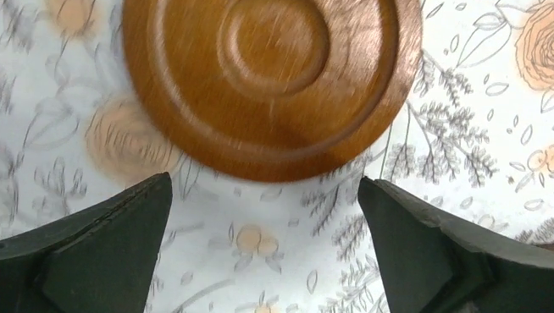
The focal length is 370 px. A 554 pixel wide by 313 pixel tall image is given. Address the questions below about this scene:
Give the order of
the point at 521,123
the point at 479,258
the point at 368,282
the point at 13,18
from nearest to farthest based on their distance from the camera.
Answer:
the point at 479,258 < the point at 13,18 < the point at 521,123 < the point at 368,282

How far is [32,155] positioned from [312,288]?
0.451ft

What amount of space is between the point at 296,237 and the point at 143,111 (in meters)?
0.087

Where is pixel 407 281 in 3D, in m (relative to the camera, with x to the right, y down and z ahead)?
(0.038, 0.037, 0.108)

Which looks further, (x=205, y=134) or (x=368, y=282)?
(x=368, y=282)

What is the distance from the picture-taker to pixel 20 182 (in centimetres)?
15.0

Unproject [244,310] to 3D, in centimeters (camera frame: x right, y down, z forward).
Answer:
(-1.6, 7.5, 18.0)

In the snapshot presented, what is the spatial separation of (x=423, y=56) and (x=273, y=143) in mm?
71

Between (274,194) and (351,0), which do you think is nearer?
(351,0)

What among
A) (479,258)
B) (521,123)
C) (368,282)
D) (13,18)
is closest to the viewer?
(479,258)

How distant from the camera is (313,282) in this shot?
0.178 metres

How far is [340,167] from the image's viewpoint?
0.153 meters

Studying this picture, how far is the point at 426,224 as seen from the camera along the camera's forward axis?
0.095m

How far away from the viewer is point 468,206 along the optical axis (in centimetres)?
17.2

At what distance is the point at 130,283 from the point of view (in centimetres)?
11.1

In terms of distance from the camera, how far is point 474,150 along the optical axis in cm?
16.3

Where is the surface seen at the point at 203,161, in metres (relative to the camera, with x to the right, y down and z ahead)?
(-0.029, 0.002, 0.144)

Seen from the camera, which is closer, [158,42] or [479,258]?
[479,258]

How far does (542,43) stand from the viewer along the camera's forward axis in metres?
0.150

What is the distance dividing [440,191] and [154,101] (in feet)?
0.430

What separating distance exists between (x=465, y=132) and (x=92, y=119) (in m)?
0.158

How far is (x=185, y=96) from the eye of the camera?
0.137 metres

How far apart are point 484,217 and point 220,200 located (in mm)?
125
